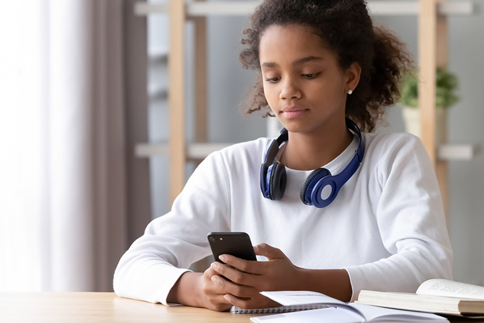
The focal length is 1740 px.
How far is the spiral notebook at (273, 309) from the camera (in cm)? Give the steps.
Endpoints: (230, 309), (327, 307)
True size ≈ 15.4 cm
Apparent size = √((327 - 230)² + (309 - 307)²) = 97 px
Distance from the camera = focal length × true size / apparent size = 1740 × 15.4 / 97 = 276.2 cm
